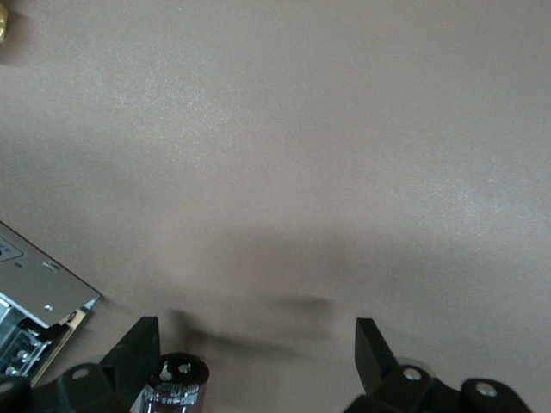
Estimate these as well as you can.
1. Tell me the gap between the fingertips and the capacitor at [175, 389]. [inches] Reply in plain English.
The capacitor at [175, 389] lies roughly 1.7 inches from the fingertips.
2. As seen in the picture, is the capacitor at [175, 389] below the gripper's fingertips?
Yes.
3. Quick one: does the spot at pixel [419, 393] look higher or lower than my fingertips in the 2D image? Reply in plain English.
In the 2D image, the spot at pixel [419, 393] appears lower than the fingertips.
